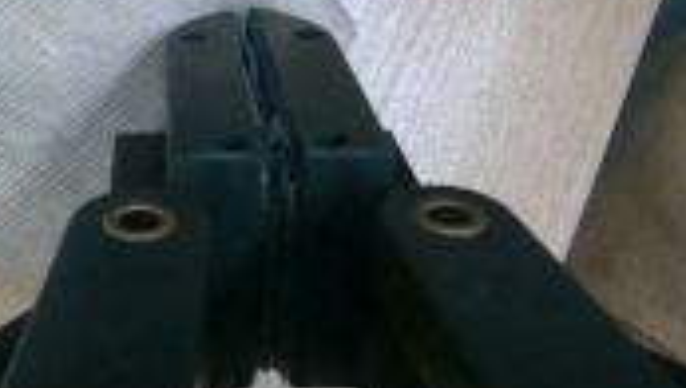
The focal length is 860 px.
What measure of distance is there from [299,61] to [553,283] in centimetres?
3.2

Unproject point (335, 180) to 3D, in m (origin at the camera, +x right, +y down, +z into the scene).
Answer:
(-0.001, -0.001, 0.069)

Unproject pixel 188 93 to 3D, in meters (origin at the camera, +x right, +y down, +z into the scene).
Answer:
(-0.014, -0.009, 0.075)

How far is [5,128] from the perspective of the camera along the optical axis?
3.32 inches

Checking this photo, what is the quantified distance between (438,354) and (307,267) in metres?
0.015

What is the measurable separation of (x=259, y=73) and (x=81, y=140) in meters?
0.020

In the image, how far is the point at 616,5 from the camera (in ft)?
0.478

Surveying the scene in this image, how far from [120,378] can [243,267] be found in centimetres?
2.1

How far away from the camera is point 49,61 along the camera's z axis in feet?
0.277

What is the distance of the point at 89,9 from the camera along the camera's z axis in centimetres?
8.6

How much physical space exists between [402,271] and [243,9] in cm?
4.3

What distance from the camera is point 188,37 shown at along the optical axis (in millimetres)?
87

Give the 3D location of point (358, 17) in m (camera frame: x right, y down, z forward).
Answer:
(0.002, -0.026, 0.128)

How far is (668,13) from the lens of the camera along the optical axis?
8.21 inches

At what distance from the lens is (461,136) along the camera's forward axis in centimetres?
13.4

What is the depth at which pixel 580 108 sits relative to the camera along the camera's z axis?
0.467 feet

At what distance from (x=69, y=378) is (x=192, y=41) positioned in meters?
0.045

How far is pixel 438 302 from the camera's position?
6.0cm
